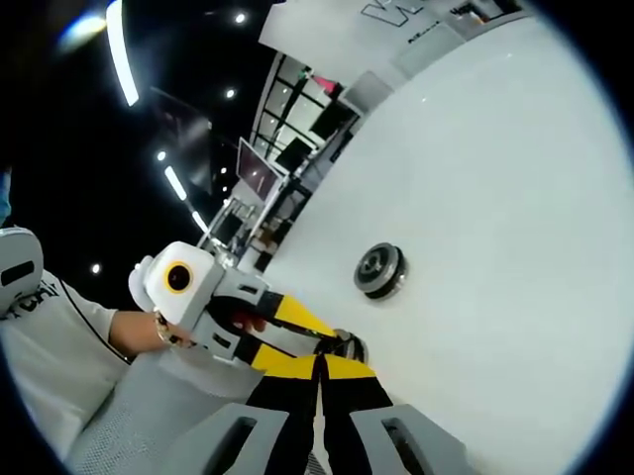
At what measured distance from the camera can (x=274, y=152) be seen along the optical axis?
14.431 feet

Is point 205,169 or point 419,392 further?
point 205,169

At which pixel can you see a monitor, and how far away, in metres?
(256,173), 0.813 metres

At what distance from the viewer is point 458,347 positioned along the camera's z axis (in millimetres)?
80

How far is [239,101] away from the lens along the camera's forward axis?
9.085ft

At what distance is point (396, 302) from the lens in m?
0.138

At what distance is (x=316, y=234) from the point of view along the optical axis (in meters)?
0.401

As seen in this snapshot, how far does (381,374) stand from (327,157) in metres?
2.244

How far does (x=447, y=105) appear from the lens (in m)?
0.230

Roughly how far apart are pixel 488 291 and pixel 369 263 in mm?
92

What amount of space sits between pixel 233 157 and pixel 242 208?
50.68 inches

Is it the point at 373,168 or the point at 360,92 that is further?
the point at 360,92

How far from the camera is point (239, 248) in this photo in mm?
3748

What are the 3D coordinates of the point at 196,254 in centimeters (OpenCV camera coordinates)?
(-11.0, 0.2, 16.6)

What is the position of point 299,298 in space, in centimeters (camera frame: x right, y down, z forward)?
(-2.7, 6.4, 28.6)

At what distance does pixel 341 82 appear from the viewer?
1834 mm

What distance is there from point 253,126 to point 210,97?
1566 mm

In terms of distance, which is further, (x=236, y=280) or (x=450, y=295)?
(x=236, y=280)
